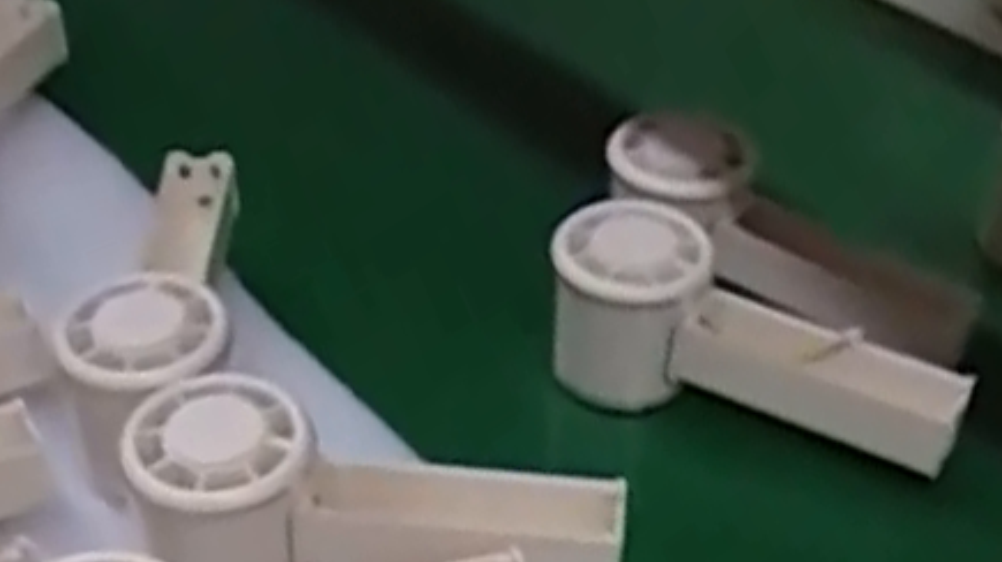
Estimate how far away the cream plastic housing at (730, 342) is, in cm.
54.9
